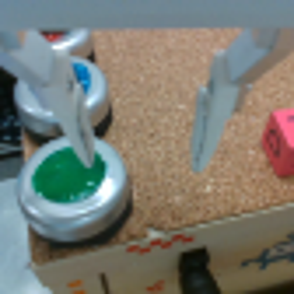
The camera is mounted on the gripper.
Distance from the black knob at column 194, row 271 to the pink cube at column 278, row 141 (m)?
0.120
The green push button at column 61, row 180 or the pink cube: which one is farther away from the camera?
pink cube
